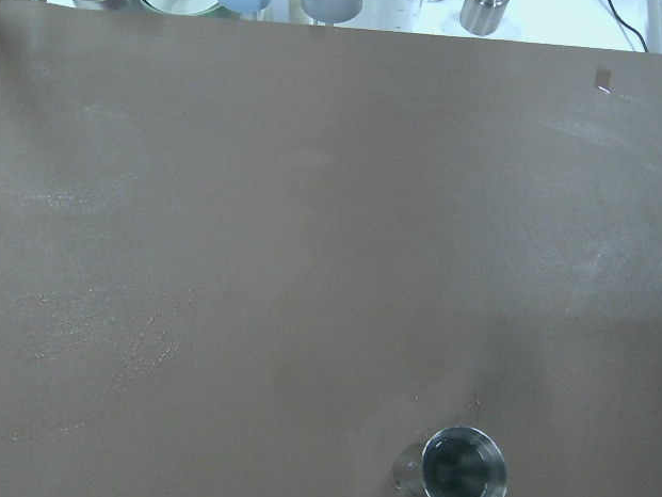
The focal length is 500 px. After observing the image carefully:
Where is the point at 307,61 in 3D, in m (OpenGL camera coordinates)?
(-0.025, 0.198, -0.526)

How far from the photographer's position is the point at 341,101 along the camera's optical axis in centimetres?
50.7

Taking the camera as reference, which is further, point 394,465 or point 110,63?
point 110,63

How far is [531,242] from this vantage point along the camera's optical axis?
1.480 ft

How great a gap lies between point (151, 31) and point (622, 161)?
50.5 centimetres

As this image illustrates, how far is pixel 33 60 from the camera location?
1.676 ft

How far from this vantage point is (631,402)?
1.297 ft

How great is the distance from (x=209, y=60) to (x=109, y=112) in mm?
115

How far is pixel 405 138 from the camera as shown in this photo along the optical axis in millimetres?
492

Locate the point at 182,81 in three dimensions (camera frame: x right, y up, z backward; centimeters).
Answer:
(-15.1, 17.1, -50.8)

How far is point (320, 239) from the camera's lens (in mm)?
443

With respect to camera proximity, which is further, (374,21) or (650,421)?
(374,21)

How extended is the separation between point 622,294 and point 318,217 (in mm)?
277

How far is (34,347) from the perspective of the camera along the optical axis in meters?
0.394

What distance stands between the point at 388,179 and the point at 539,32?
412 millimetres

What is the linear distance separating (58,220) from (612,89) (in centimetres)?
57.0

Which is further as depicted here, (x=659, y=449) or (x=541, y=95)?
(x=541, y=95)

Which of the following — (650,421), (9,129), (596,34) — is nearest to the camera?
(650,421)

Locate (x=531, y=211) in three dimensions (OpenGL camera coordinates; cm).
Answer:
(18.8, 3.5, -46.4)

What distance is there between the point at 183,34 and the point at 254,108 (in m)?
0.124

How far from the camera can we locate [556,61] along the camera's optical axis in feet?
1.774

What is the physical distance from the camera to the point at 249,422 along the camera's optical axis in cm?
37.8

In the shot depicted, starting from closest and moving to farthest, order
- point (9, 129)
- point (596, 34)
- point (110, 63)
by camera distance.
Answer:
1. point (9, 129)
2. point (110, 63)
3. point (596, 34)
